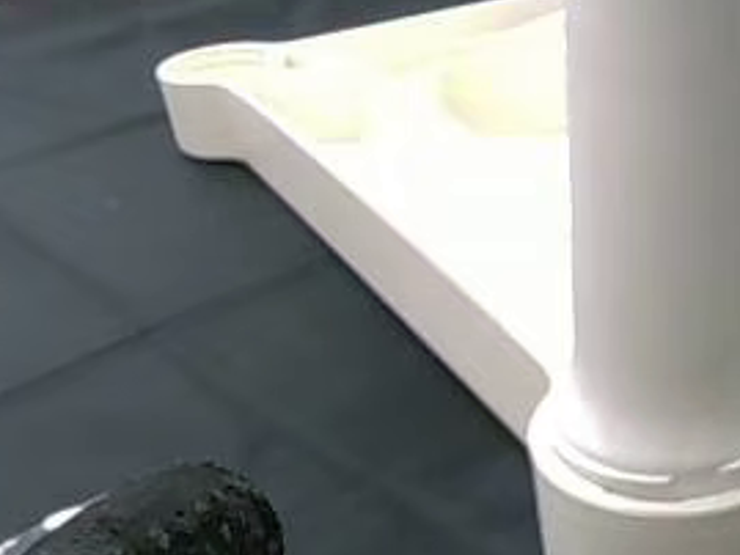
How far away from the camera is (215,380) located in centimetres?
32.3

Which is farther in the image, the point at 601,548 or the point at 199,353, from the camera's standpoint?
the point at 199,353

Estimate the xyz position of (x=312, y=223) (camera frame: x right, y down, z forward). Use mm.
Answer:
(-19, -18, 396)

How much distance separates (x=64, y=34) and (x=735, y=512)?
0.590 meters

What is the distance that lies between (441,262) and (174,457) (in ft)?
0.273

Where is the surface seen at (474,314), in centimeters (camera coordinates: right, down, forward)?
(2.4, 0.9, 26.3)

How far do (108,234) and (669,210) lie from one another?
0.293 metres

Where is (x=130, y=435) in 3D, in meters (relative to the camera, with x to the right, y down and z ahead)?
(-0.061, 0.042, 0.303)

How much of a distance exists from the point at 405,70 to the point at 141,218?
4.46 inches

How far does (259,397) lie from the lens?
312 mm

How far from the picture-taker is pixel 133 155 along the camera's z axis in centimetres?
49.5

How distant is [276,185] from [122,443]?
149mm

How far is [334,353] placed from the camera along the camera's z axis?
327 millimetres

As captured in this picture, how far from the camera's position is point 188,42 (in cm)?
65.0

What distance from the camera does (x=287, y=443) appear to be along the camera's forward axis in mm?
288

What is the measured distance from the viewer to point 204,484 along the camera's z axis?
0.093 metres

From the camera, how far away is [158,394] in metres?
0.319

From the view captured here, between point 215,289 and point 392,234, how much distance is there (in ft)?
0.293

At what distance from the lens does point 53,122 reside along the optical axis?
1.801 feet
